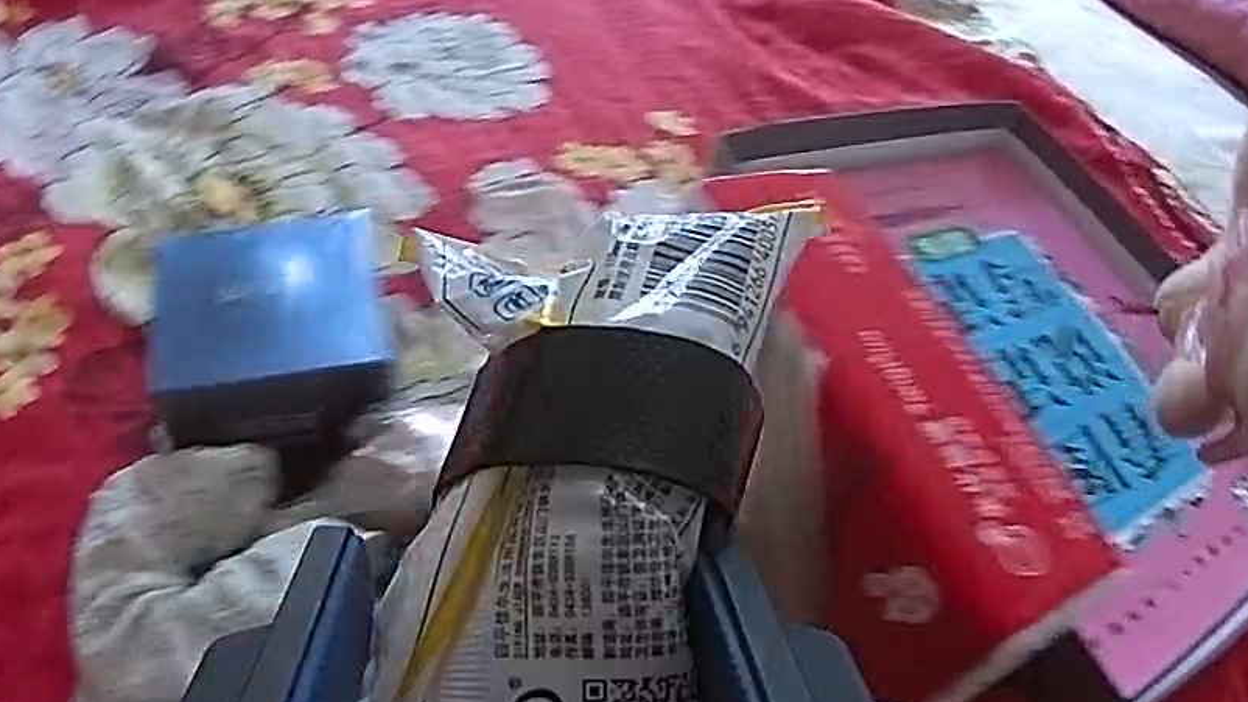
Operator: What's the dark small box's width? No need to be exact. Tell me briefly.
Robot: I'd put it at 7cm.
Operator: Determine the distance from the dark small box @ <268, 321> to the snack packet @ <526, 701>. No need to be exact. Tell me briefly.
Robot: Around 20cm.
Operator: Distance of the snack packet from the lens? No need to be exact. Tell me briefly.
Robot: About 10cm from the camera.
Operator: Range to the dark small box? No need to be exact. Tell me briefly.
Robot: Looks like 28cm.
